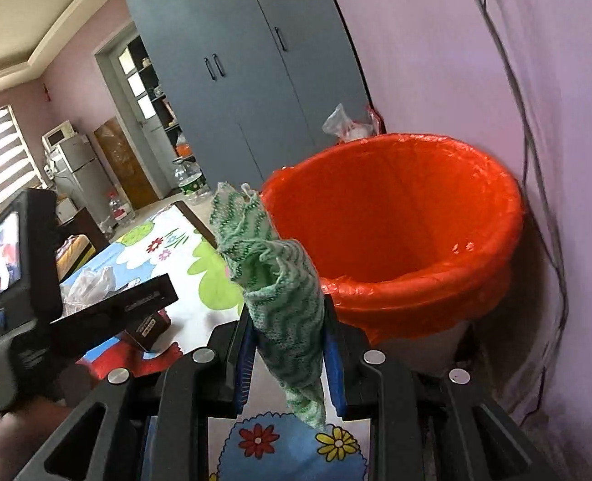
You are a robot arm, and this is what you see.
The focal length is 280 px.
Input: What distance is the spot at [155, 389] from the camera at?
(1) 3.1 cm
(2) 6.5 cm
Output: (2) 6.5 cm
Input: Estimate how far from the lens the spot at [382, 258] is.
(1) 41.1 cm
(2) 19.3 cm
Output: (1) 41.1 cm
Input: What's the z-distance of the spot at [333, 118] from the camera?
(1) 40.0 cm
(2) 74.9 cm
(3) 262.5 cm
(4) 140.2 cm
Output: (4) 140.2 cm
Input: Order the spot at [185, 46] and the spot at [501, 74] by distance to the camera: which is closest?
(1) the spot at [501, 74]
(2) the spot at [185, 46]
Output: (1) the spot at [501, 74]
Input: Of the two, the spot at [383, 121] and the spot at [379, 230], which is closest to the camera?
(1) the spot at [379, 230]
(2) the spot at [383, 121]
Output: (1) the spot at [379, 230]
